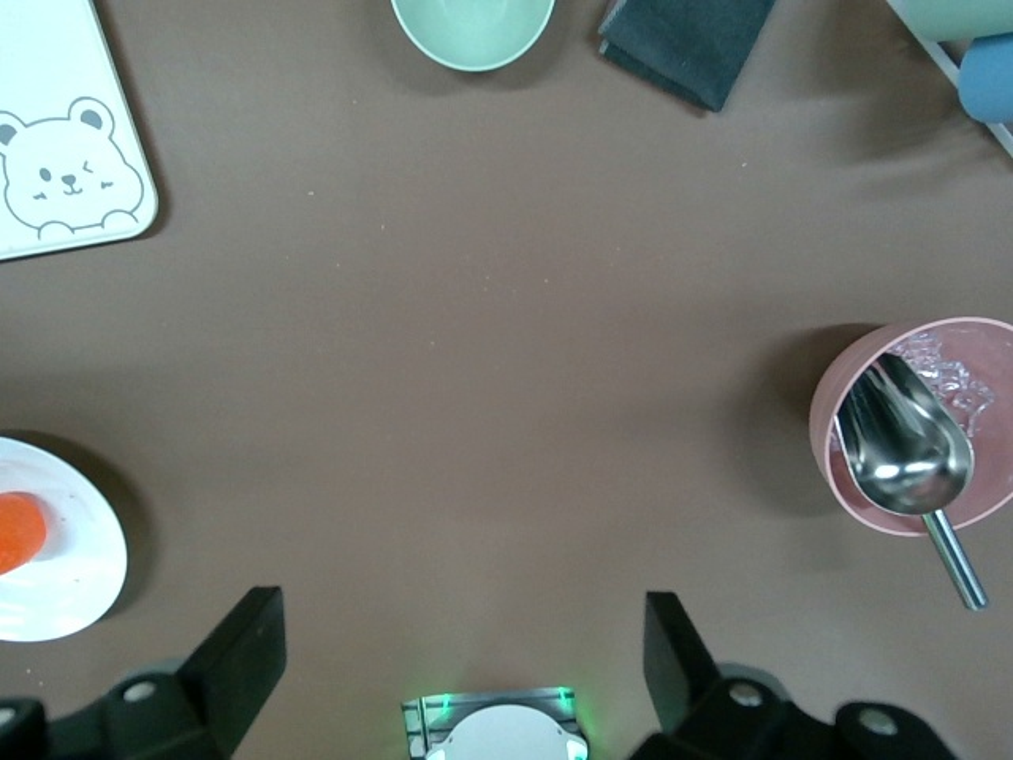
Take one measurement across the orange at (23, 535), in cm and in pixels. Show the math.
Real span ≈ 6.3 cm
Edge pixels: (23, 494), (23, 562)
Span in pixels = 562 - 494 = 68 px
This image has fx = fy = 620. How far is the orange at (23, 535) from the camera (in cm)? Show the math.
Distance from the camera = focal length × real span / span in pixels = 620 × 6.3 / 68 = 57.4 cm
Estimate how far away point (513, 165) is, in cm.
52.3
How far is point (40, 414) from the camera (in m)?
0.57
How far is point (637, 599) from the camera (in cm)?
66.4
